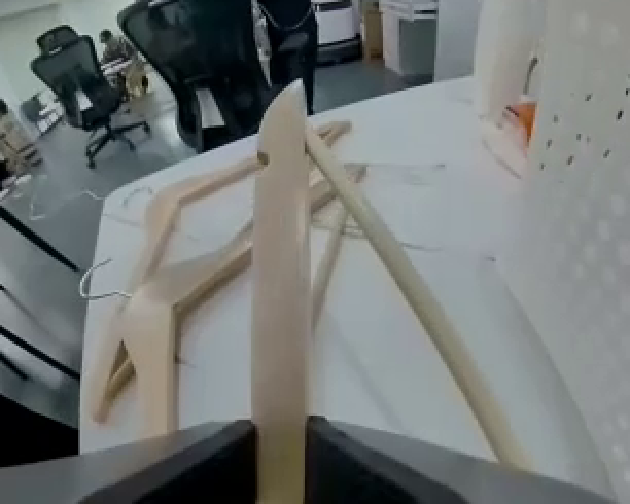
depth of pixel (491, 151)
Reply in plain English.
Roughly 35.2 centimeters.
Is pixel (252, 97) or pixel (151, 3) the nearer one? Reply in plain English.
The closer one is pixel (151, 3).
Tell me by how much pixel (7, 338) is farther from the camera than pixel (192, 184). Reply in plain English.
Pixel (7, 338) is 36.3 centimeters farther back.
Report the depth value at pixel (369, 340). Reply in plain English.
It's 21.7 centimeters away.
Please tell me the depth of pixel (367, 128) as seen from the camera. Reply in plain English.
Somewhere near 42.4 centimeters.
